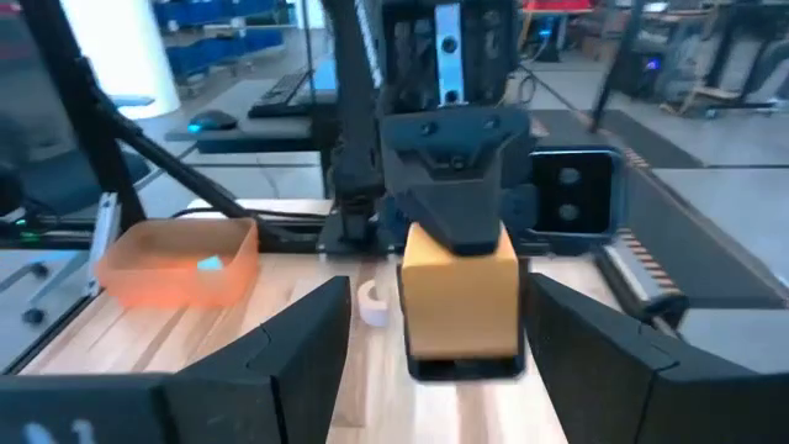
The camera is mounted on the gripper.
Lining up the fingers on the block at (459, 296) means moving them 0.6 cm right and 0.1 cm down.
